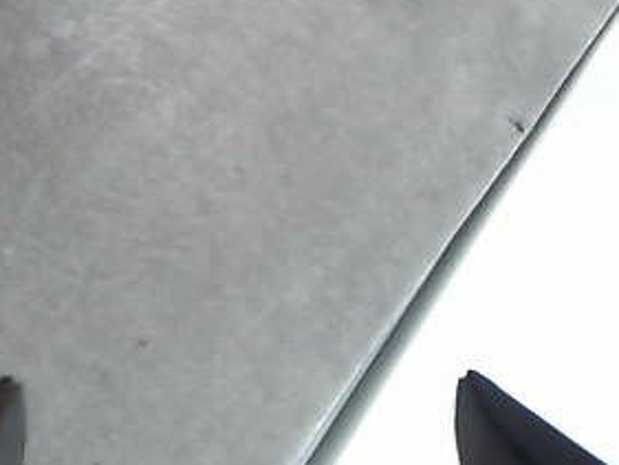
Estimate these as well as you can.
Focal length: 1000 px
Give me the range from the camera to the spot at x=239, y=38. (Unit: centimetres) 38.0cm
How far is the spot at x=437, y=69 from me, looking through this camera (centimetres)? 43.1cm
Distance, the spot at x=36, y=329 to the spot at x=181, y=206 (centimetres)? 6.8cm
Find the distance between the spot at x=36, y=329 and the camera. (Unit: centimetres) 30.3cm
